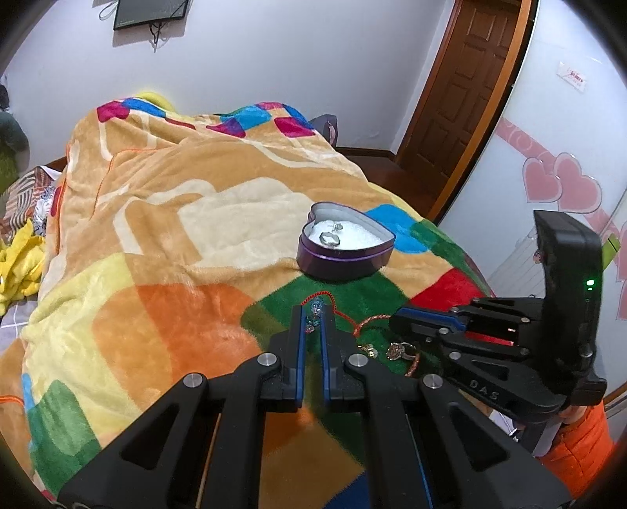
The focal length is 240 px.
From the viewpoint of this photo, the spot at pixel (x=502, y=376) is 91 mm away.
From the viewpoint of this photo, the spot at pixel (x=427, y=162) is 1843 mm away.
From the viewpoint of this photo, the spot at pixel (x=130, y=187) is 298 mm away.
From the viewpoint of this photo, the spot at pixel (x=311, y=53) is 1148 mm away.
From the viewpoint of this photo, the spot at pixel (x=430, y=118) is 1674 mm away.
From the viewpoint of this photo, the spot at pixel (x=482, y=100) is 1188 mm away.
